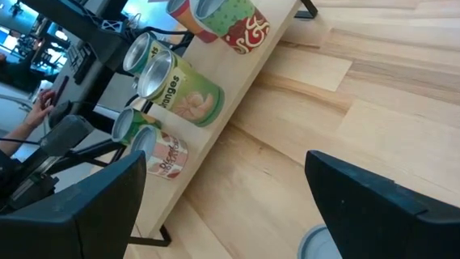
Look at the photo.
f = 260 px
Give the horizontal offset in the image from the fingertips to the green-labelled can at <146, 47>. 9.7 centimetres to the left
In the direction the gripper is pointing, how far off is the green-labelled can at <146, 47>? 30.1 centimetres
